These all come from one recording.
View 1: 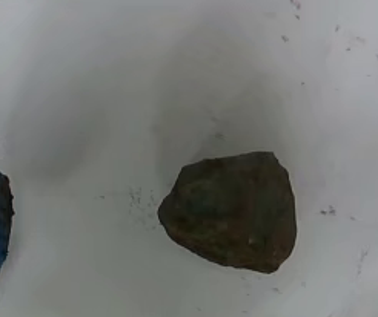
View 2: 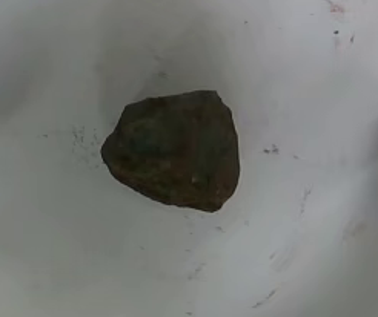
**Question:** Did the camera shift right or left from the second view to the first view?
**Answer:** left

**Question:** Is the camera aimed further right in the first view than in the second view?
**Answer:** no

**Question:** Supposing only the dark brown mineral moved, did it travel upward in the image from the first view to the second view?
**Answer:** yes

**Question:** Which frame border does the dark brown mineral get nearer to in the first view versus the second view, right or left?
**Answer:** right

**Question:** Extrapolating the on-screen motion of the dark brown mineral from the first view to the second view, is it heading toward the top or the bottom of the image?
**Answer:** the top

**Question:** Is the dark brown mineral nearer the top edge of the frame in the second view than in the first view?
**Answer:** yes

